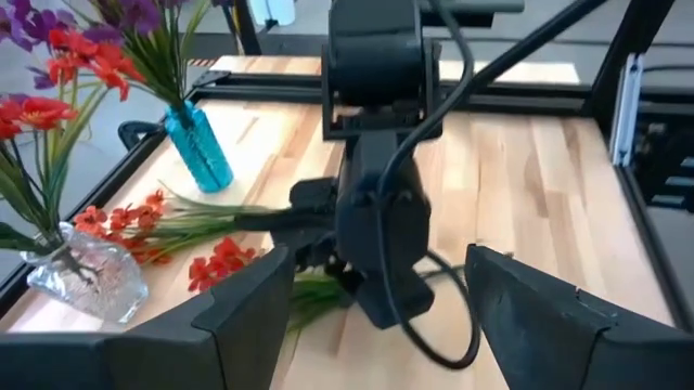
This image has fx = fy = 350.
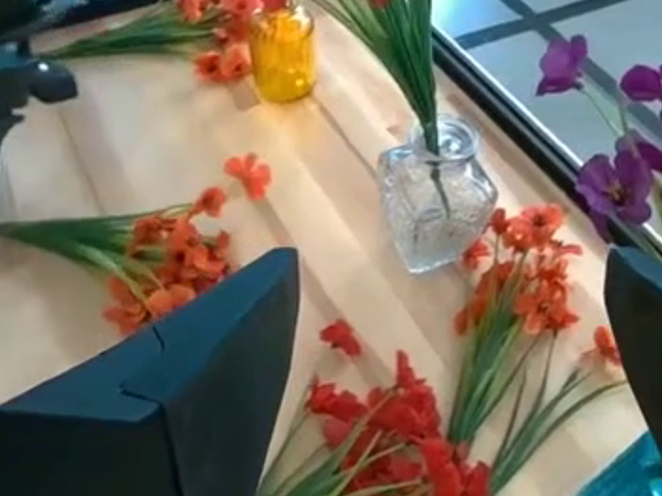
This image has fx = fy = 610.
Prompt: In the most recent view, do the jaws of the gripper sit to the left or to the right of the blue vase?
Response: left

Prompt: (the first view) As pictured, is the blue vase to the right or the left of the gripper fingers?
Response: left

